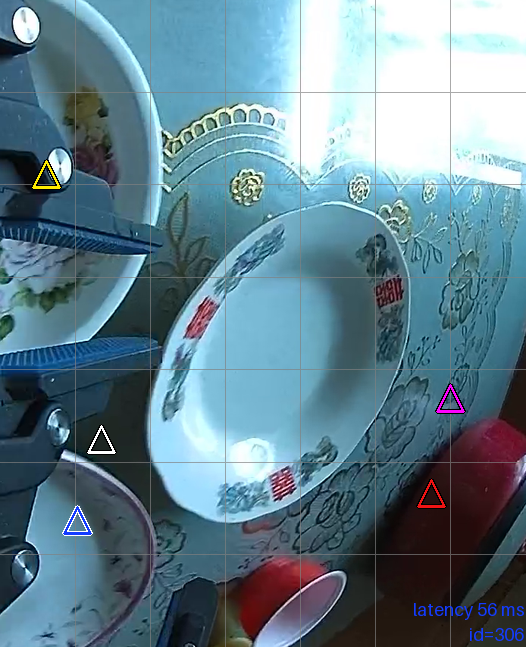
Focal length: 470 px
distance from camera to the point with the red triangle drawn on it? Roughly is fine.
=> approx. 0.56 metres
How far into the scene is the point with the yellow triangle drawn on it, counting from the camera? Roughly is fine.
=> approx. 0.07 metres
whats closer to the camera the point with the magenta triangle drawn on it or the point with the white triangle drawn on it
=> the point with the white triangle drawn on it
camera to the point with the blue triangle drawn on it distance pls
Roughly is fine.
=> approx. 0.23 metres
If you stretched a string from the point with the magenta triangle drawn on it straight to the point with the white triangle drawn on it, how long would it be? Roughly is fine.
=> approx. 0.45 metres
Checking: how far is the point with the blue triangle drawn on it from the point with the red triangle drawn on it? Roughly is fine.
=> approx. 0.47 metres
